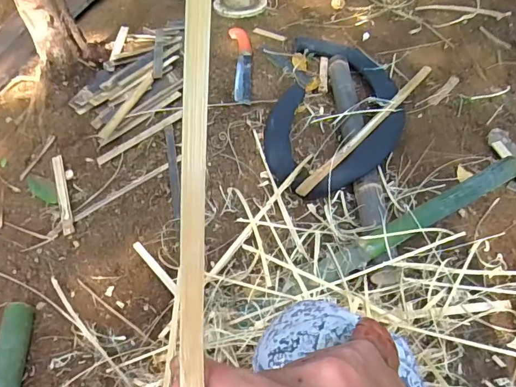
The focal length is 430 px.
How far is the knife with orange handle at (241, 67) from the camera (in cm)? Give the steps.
Opposite edges: (238, 27), (245, 104)
True span ≈ 24.1 cm
Span in the image = √((245 - 238)² + (104 - 27)²) = 77 px
Distance = focal length · true span / span in the image = 430 · 24.1 / 77 = 134.6 cm
